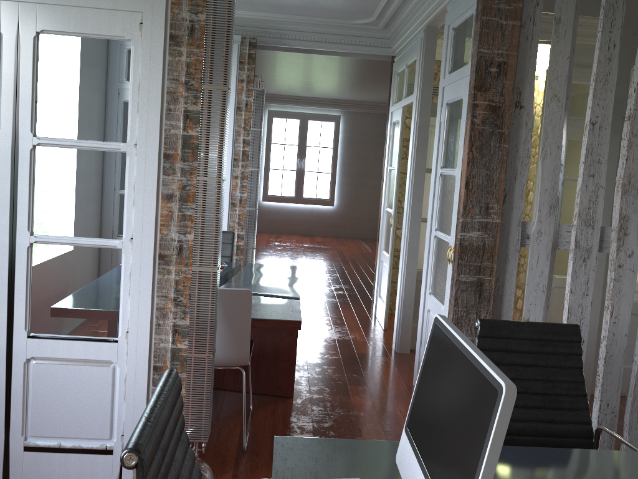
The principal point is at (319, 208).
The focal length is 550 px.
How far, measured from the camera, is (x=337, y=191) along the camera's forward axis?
1221cm

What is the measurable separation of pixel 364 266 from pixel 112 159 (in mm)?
6740

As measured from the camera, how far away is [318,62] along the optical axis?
7.75 meters

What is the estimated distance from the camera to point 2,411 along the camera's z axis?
2.49 meters

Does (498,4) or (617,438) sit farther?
(498,4)

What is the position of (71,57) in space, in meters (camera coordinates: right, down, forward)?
(-1.07, -0.65, 2.40)

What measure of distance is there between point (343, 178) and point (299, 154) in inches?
43.1

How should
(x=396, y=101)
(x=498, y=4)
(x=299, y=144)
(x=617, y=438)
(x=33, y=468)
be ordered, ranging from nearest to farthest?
(x=617, y=438), (x=498, y=4), (x=33, y=468), (x=396, y=101), (x=299, y=144)

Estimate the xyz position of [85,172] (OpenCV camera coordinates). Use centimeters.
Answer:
(-103, -16, 244)

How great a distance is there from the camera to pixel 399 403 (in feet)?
12.4

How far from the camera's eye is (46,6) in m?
2.36

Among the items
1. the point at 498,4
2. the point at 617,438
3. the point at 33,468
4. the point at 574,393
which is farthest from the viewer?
the point at 33,468

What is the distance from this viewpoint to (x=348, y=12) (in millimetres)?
5102

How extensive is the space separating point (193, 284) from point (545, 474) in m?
1.54

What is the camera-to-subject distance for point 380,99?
11374 millimetres

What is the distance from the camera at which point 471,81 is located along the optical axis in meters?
2.41

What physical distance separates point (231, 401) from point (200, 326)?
1.36m

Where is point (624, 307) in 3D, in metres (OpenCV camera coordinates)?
(1.41, 0.45, 2.54)

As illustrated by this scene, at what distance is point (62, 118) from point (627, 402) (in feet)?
9.48

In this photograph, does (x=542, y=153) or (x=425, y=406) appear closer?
(x=425, y=406)

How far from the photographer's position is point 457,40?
3.67 m

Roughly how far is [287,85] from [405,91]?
5445 mm
